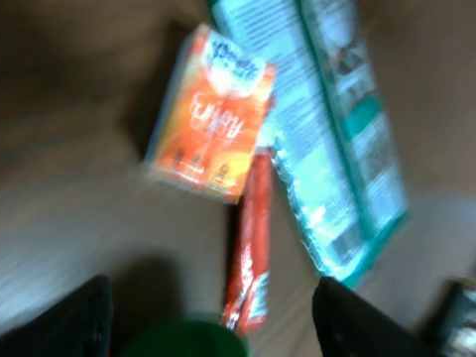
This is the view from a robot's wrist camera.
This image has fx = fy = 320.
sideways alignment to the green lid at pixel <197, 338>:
Left 5 mm.
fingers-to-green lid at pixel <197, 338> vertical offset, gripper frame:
Down 70 mm.
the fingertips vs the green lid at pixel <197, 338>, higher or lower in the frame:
Higher.
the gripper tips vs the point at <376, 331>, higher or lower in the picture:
Higher.
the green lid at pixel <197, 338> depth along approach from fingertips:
38 mm.
